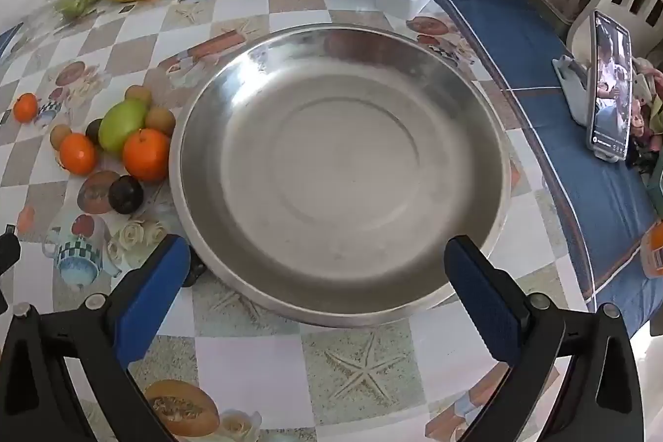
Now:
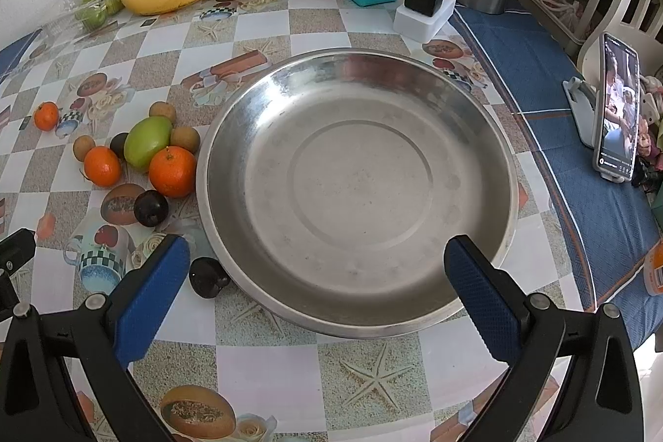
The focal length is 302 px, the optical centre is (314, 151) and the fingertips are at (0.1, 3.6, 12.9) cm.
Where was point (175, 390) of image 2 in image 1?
[156, 385]
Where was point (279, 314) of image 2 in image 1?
[260, 303]
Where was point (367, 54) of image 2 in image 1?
[347, 29]
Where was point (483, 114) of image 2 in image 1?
[471, 90]
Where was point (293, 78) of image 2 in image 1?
[270, 55]
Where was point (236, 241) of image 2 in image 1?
[212, 226]
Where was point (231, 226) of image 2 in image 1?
[206, 211]
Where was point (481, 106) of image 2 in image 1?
[469, 83]
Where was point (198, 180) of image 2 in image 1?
[171, 163]
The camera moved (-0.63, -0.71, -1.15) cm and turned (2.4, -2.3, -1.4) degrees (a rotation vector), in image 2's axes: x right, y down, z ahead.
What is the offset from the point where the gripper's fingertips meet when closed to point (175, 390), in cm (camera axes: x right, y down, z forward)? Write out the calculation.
Match in image 1: (156, 385)
Lens distortion: too large to triangulate
Estimated depth ≈ 13.8 cm
Right of the camera ≈ -9.3 cm
Down from the camera ≈ 16.0 cm
From the fingertips = (right, down, depth) − fingertips = (-9.3, 16.0, 13.8) − (0.1, 3.6, 12.9) = (-9.4, 12.4, 0.9) cm
If I closed now, would that point be between the fingertips? no
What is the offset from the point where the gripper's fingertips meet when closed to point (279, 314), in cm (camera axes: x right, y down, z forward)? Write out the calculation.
Match in image 1: (260, 303)
Lens distortion: too large to triangulate
Estimated depth ≈ 14.7 cm
Right of the camera ≈ -1.9 cm
Down from the camera ≈ 8.9 cm
From the fingertips = (right, down, depth) − fingertips = (-1.9, 8.9, 14.7) − (0.1, 3.6, 12.9) = (-2.0, 5.3, 1.8) cm
If I closed now, would that point be between the fingertips? no
